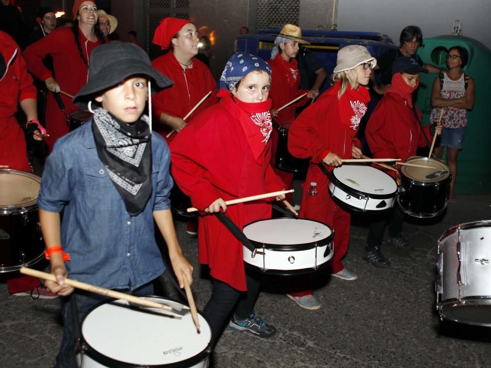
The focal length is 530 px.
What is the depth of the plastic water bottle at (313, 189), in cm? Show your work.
Endpoints: (313, 181), (313, 196)
Real size ≈ 11.3 cm
Size in pixels = 196 − 181 = 15 px
Distance from the camera = focal length × real size ÷ size in pixels = 530 × 11.3 ÷ 15 = 399.3 cm
